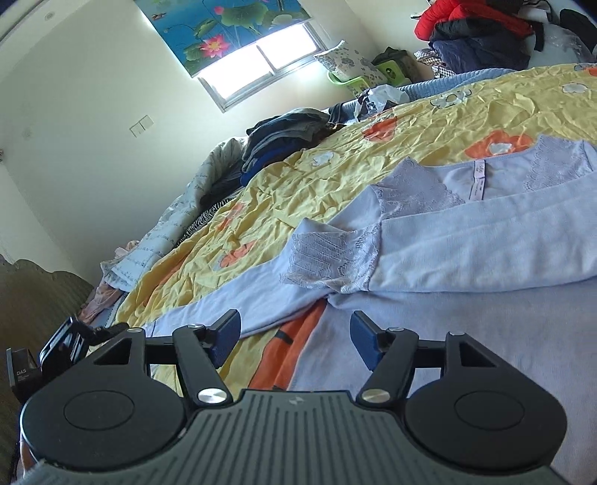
closer to camera (the spot at (450,365) vs the spot at (126,128)): The spot at (450,365).
the spot at (333,347) range from camera: 0.21 m.
direct distance the spot at (293,77)–the spot at (110,181): 1.77 m.
the spot at (110,181) camera distance: 1.81 m.
the spot at (406,83) distance from viewpoint: 1.87 m.
distance camera to the spot at (449,54): 1.01 m.
the spot at (293,77) z distance from camera: 2.11 m.
